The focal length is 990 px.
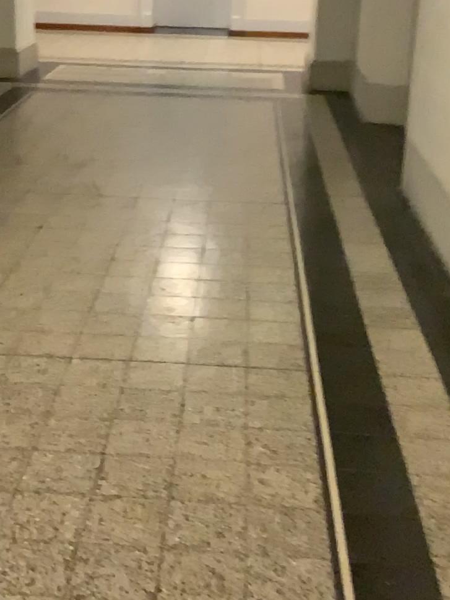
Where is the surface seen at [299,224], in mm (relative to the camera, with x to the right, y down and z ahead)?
(361, -365, 4828)

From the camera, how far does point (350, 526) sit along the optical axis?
2.57m

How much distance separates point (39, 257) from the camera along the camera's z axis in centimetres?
427

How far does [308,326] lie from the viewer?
3.71 meters

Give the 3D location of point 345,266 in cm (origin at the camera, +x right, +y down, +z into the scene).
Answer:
(52, -15, 433)

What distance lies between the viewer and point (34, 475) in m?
2.71

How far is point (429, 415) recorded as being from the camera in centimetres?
312

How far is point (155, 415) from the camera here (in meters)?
3.04

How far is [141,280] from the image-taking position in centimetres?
407

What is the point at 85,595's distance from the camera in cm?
227

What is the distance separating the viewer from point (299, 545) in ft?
8.14

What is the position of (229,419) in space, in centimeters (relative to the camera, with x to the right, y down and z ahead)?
(1, 35, 304)
